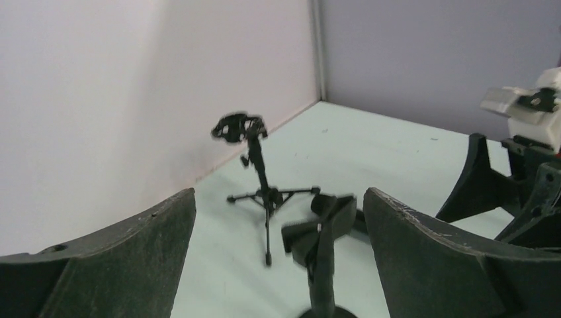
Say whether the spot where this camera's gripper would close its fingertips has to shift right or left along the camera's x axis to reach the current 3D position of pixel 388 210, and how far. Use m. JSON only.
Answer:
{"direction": "right", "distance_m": 0.045}

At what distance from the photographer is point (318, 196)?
52.8cm

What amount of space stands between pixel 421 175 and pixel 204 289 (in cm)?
47.2

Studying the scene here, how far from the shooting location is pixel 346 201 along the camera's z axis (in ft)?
0.85

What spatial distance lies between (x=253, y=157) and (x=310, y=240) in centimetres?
25.9

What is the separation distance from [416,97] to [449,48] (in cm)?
14.9

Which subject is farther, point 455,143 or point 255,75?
point 255,75

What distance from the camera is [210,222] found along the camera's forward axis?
0.58 metres

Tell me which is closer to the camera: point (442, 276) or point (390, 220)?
point (442, 276)

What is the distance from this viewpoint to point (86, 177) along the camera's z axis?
53.9 centimetres

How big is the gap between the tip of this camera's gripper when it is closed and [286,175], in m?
0.52

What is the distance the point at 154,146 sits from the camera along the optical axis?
61.9cm

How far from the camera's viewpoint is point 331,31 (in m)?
0.86

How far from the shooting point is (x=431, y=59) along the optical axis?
2.335ft

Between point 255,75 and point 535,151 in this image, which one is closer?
point 535,151

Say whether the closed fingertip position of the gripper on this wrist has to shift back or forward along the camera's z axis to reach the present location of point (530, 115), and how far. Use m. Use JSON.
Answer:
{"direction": "forward", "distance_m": 0.116}

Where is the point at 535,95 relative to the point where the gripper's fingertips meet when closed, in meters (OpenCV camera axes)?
(0.233, -0.077, 0.109)

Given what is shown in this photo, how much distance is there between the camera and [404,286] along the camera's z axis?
101 mm

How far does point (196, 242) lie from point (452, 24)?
729 millimetres

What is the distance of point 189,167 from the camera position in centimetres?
70.2

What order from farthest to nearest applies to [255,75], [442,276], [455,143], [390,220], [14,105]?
[255,75] > [455,143] > [14,105] > [390,220] > [442,276]

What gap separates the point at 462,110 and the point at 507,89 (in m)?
0.51

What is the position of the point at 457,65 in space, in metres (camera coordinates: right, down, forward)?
(0.421, -0.225, 0.679)

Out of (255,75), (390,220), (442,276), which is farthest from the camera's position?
(255,75)

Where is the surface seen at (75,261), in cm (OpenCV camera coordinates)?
(-4.6, 2.3, 6.3)

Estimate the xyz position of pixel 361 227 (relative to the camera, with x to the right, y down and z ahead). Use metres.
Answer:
(0.133, 0.115, 0.480)

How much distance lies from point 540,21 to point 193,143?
0.76m
